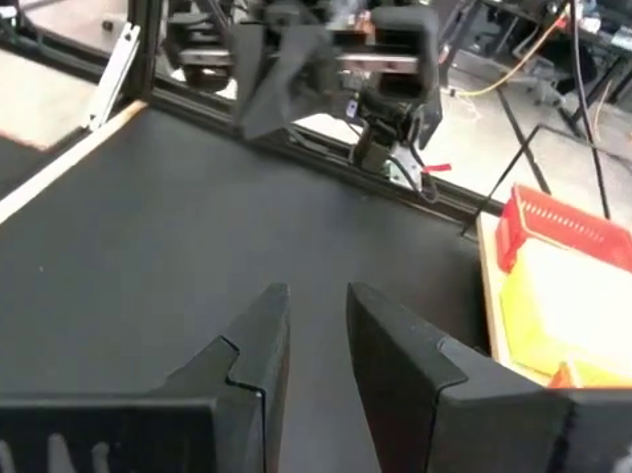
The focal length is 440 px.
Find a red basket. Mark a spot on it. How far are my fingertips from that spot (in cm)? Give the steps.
Where the fingertips would meet: at (329, 309), depth ≈ 10.9 cm
Red basket: at (538, 216), depth ≈ 52.5 cm
Forward = object depth - fingertip depth = 52.5 - 10.9 = 41.6 cm
Right of the fingertips ≈ 29.5 cm
Down from the fingertips ≈ -4.1 cm
Total distance = √(forward² + right² + down²) = √(41.6² + 29.5² + (-4.1)²) = 51.2 cm
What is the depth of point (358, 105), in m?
0.598
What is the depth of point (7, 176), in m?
0.452
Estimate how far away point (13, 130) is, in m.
0.514
